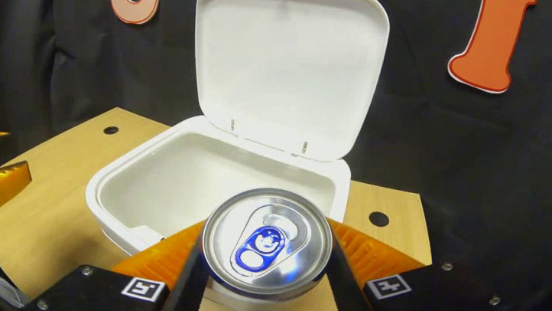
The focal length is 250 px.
### Depth-wise, point [274, 96] or point [406, 220]: which comes first?
Point [274, 96].

### Tell me how far it is between point [155, 256] and point [274, 96]. Don't use digits.
Twenty centimetres.

### Checking: how far is the lid @ [291, 63] from my camera right now? Don't use digits.
Twenty-one centimetres.

### Taking 20 centimetres as the threshold, is point [84, 232] beyond it from the camera? Reply YES or NO.
YES.

### If I'm looking through this camera, how far away is point [155, 256]? Don't use digits.
Ten centimetres.

### what depth is point [349, 35] at
Don't use digits.
Eighteen centimetres.

### What depth does the camera see point [398, 150] at? Don't use digits.
Fifty centimetres.

### Report the depth value at point [404, 134]. Don't use digits.
Forty-seven centimetres.

